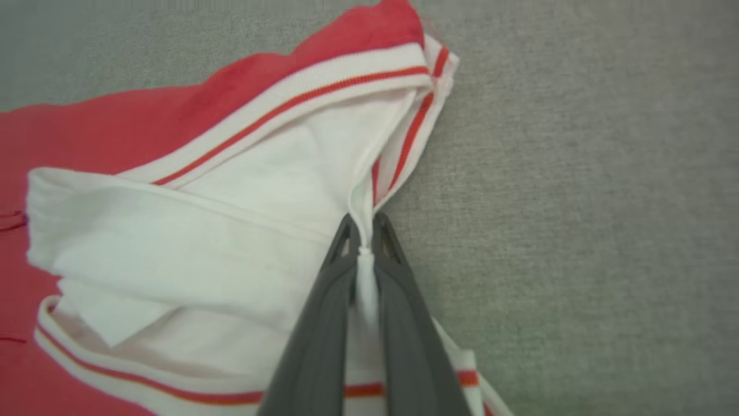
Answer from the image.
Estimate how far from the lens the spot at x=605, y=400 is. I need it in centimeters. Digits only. 7.9
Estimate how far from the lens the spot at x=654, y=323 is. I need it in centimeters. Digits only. 8.2
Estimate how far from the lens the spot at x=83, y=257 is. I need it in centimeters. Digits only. 9.9
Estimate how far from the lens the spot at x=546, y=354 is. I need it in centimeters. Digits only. 8.5
